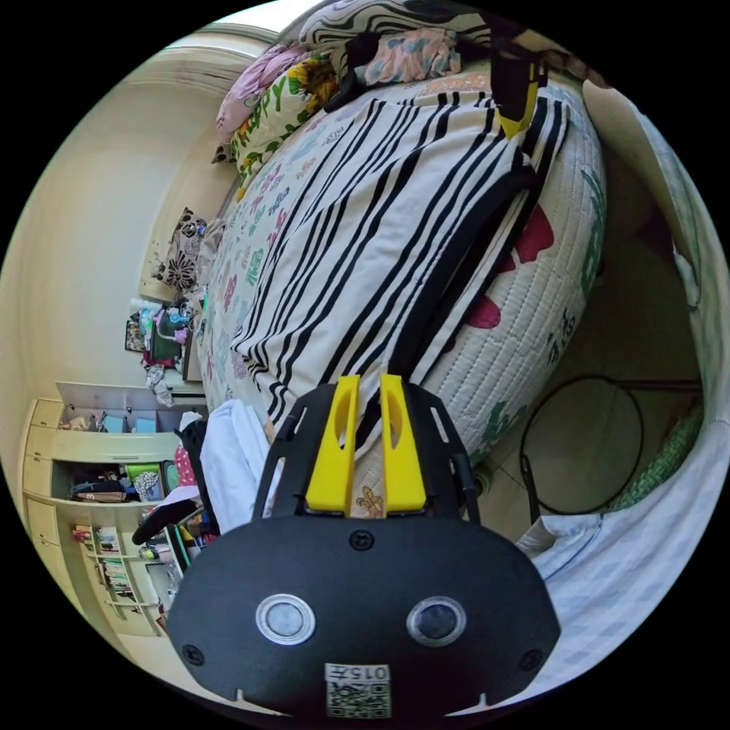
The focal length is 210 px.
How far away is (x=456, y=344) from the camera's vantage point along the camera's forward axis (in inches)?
6.59

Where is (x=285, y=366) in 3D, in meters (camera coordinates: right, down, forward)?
(-0.105, -0.008, 0.262)

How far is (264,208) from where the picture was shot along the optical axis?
48.0cm

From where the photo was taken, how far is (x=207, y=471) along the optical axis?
292mm

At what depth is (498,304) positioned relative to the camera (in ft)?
0.491

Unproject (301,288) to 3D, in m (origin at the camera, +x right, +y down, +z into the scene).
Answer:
(-0.088, -0.113, 0.266)

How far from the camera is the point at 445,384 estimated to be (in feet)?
0.570

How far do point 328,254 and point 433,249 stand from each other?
0.138m

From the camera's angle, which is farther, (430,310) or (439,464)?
(430,310)

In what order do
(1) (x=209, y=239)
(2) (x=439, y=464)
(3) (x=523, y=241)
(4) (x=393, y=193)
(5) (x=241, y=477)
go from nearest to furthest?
(2) (x=439, y=464) → (3) (x=523, y=241) → (4) (x=393, y=193) → (5) (x=241, y=477) → (1) (x=209, y=239)

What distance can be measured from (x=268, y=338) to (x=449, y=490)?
0.289 m

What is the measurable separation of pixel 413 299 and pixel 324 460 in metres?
0.155

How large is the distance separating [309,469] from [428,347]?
137mm

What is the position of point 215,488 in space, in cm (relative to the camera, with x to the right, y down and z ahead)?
(-24.7, 18.9, 26.4)

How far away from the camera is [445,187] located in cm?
15.5

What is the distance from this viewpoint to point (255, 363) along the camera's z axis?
34.5 centimetres

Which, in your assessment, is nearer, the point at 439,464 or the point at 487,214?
the point at 439,464

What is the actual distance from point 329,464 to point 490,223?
20.8 centimetres

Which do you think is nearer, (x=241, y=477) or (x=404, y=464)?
(x=404, y=464)

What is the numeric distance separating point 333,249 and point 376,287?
0.320 feet

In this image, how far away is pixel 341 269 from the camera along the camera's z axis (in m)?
0.229

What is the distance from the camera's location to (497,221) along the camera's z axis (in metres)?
0.133

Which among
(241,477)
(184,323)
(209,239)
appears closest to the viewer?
(241,477)
